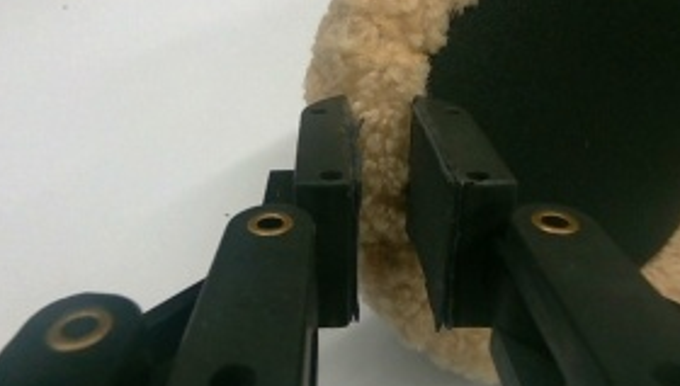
Now find how far pixel <110, 176> is from pixel <671, 154>. (in centimetres)
Answer:
~18.6 centimetres.
How long would a straight line from pixel <3, 159> to pixel <652, 83> be? (in centimetres)
Answer:
~22.7 centimetres.
How much farther off is pixel <195, 248> than pixel <652, 83>? (in centimetres)
Answer:
~5.5 centimetres.
What is the true 3D distance from pixel <195, 248> to pixel <564, 273>? (in centimetres)
Answer:
~13.8 centimetres.
I want to know how far pixel <564, 273> is from the camera. (in centimetres)
Answer:
~6.6 centimetres.
